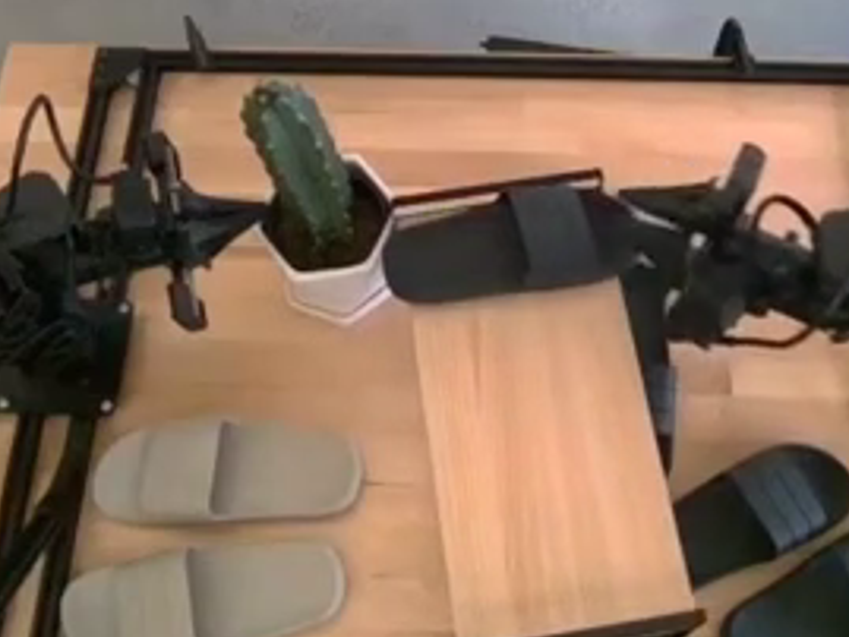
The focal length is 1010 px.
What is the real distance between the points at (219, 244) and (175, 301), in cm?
8.3
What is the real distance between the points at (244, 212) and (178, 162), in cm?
10.6
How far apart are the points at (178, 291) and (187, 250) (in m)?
0.042
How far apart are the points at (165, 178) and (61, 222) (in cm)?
11.5
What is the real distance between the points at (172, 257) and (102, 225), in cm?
6.5
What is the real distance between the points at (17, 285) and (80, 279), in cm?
5.5
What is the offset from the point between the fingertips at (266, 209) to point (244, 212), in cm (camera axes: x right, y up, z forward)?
-1.8, -0.3, -1.1
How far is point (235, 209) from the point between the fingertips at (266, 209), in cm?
2.8
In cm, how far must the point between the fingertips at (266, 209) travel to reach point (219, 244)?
5.4
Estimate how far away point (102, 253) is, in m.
0.875
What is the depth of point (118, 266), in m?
0.888
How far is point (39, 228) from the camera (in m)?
0.803
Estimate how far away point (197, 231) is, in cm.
88.8
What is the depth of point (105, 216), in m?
0.886
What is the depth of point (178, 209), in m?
0.912
